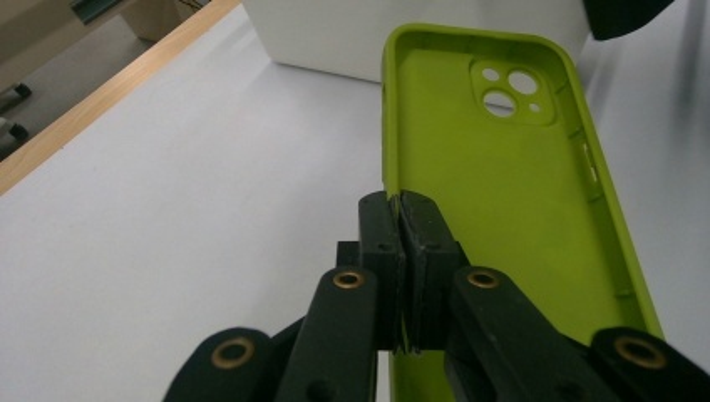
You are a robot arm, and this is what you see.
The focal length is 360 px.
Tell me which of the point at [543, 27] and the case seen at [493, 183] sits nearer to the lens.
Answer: The case seen at [493, 183]
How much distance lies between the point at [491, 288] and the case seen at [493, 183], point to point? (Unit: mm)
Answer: Around 53 mm
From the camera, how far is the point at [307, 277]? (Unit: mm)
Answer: Around 220 mm
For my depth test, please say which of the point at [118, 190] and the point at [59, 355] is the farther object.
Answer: The point at [118, 190]
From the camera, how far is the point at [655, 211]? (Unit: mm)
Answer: Around 202 mm
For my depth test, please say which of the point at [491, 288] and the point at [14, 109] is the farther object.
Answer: The point at [14, 109]
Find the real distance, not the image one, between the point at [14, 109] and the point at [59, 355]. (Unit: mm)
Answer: Around 2029 mm
